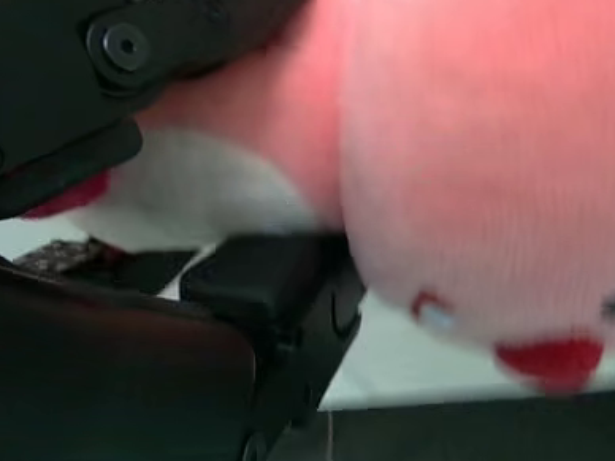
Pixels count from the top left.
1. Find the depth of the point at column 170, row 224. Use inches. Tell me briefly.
Looks like 4.7 inches.
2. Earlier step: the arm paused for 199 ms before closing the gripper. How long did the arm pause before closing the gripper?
199 ms
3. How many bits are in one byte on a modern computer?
Eight bits
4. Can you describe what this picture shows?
A black robotic gripper is up close against a soft pink and white toy with red details, with a pale surface behind it.
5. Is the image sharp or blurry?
Blurry
